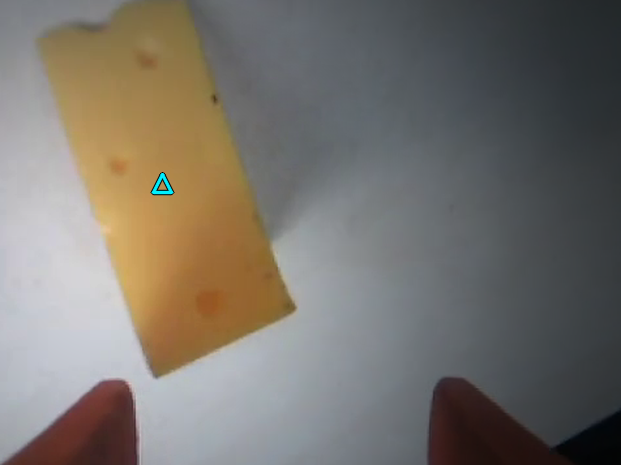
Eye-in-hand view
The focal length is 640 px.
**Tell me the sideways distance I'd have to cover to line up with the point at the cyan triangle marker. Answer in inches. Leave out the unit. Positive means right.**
-0.9

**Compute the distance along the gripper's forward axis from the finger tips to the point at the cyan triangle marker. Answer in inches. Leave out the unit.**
0.8

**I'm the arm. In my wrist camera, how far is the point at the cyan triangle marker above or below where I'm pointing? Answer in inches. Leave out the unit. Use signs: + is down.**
-1.6

